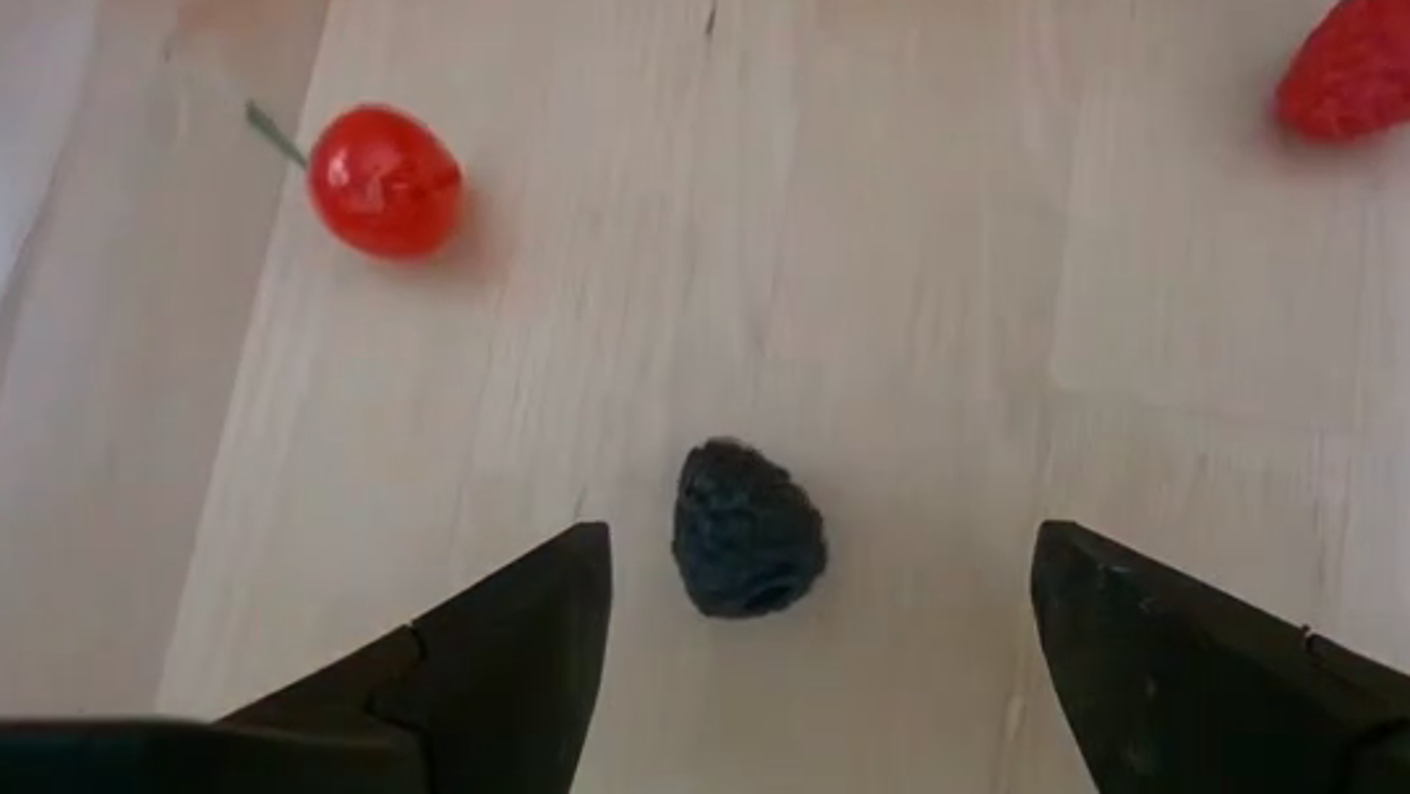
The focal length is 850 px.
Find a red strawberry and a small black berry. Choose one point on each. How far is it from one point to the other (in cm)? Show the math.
Red strawberry: at (1390, 50), depth ≈ 12.5 cm
Small black berry: at (748, 526), depth ≈ 12.1 cm
Difference in the image plane ≈ 11.9 cm
Depth difference = 12.5 − 12.1 = 0.4 cm
Total distance = √(difference in the image plane² + depth difference²) = √(11.9² + 0.4²) = 11.9 cm
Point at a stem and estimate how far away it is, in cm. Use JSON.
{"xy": [275, 134], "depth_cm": 15.6}
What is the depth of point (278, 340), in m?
0.150
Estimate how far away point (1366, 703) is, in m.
0.062
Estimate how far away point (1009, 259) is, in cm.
14.2
